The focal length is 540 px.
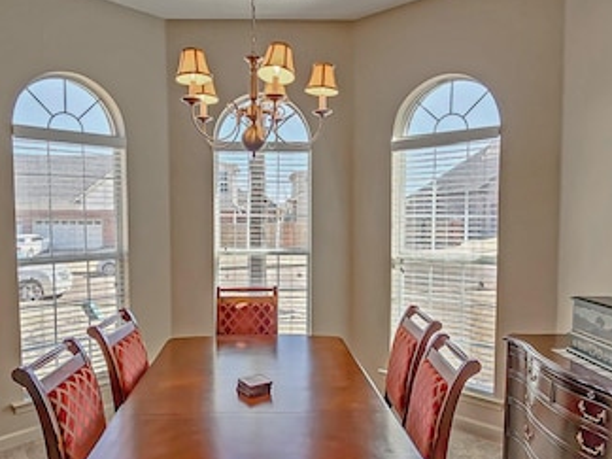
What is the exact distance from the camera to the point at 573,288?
3347 millimetres

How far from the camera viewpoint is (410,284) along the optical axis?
424 centimetres

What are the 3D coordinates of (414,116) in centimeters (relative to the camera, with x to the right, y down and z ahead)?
(81, -85, 418)

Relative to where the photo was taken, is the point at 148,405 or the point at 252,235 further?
the point at 252,235

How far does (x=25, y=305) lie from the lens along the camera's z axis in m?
3.54

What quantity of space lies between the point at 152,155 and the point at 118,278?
3.20 feet

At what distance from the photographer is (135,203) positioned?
159 inches

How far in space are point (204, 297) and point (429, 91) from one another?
234 cm

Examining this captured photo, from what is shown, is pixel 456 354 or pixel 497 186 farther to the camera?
pixel 497 186

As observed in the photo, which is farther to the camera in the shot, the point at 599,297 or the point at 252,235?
the point at 252,235

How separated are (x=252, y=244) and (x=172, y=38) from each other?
1733mm

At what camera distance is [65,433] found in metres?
1.75

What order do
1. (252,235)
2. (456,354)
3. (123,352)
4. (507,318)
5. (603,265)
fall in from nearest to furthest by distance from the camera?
1. (456,354)
2. (123,352)
3. (603,265)
4. (507,318)
5. (252,235)

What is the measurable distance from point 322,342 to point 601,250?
5.33ft

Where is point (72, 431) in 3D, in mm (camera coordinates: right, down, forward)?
(-807, 697, 1811)

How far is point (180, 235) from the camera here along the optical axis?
4.28 meters

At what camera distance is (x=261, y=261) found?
14.7 ft

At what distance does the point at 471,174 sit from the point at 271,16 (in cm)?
191

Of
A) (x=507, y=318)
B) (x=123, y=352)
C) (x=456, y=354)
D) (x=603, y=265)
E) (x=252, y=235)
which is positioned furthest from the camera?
(x=252, y=235)

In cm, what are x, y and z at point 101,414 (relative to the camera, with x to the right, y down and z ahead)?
(-83, 75, 213)

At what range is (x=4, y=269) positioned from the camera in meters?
3.39

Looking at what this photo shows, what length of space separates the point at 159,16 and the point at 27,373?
10.7 feet

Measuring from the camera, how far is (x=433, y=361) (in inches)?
83.4
